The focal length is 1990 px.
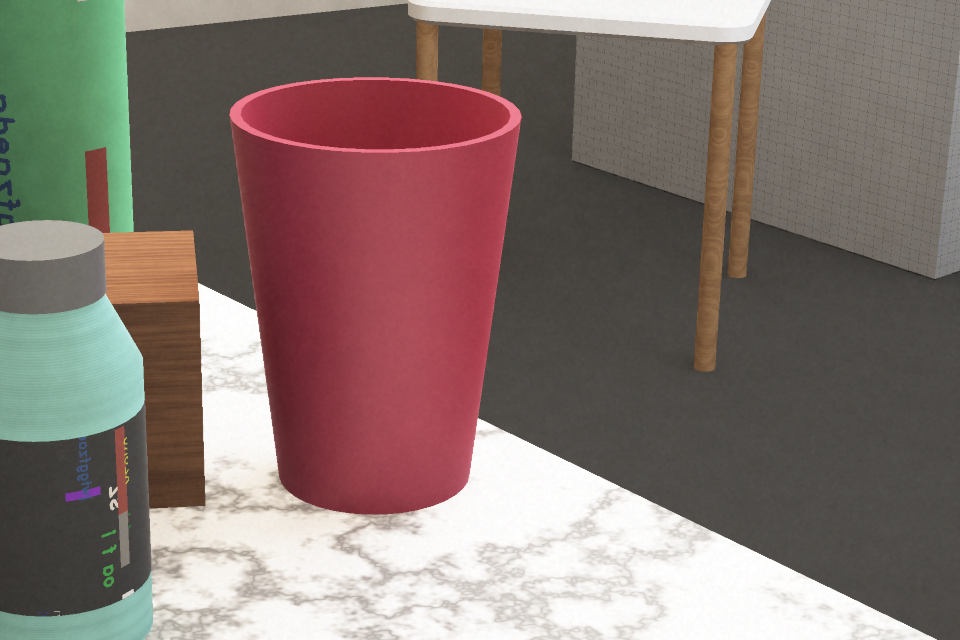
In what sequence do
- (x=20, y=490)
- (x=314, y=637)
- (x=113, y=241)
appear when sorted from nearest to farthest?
1. (x=20, y=490)
2. (x=314, y=637)
3. (x=113, y=241)

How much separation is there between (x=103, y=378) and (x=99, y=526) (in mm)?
37

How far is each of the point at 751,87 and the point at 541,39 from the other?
160.2 cm

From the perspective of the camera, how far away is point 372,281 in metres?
0.53

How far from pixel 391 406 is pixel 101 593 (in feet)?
0.34

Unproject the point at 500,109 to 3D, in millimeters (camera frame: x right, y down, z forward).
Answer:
(6, -60, 565)

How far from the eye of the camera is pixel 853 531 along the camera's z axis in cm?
216.9

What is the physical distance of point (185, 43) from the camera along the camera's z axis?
427.8cm

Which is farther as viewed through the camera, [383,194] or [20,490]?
[383,194]

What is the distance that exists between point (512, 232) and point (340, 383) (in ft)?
8.45

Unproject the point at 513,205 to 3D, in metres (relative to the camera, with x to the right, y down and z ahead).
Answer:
(0.055, -0.187, 3.247)

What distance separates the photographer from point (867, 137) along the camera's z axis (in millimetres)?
2980

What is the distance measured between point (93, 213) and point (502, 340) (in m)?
2.03

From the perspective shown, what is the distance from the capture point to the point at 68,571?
473 millimetres

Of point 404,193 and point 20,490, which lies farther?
point 404,193

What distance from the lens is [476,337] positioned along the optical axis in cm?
55.8

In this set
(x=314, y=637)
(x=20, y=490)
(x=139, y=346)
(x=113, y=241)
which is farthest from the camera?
(x=113, y=241)

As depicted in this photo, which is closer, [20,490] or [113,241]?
[20,490]

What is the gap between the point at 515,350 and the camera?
2.65 metres

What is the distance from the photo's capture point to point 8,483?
464mm

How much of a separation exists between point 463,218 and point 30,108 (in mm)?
176

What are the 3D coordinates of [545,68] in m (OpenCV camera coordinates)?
(0.136, -0.522, 4.139)

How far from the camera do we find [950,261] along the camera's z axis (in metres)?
2.96
